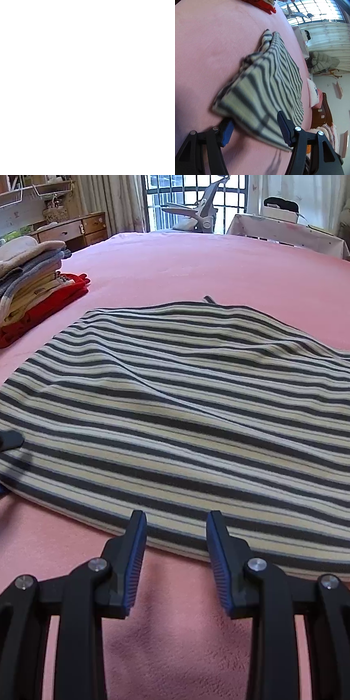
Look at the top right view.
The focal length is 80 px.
(1) What depth would a depth sensor at the camera report for the spot at pixel (246, 135)? Give it in cm. Return JSON.
Solution: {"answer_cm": 11.3}
(2) Is the spot at pixel (233, 122) further back in the scene than the spot at pixel (284, 37)? Return JSON.
Solution: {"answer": false}
(3) How far is the spot at pixel (275, 160) from where the picture was taken? Give it in cm. Return JSON.
Solution: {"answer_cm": 18.0}
(4) What's the range from the camera to the spot at pixel (246, 85)? Give it in cm. Return JSON.
Solution: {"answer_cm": 9.9}
(5) Is it the spot at pixel (209, 30) or the spot at pixel (235, 30) that's farther from the camera? Return JSON.
Solution: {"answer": "spot at pixel (235, 30)"}
(6) Between the spot at pixel (209, 30) and the spot at pixel (233, 122), how far is it? Give it in cm. Return JSON.
Solution: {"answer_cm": 13.3}
(7) Calculate the distance from the spot at pixel (235, 30) to the spot at pixel (246, 85). Give it in cm. Return JSON.
Solution: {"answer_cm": 10.5}
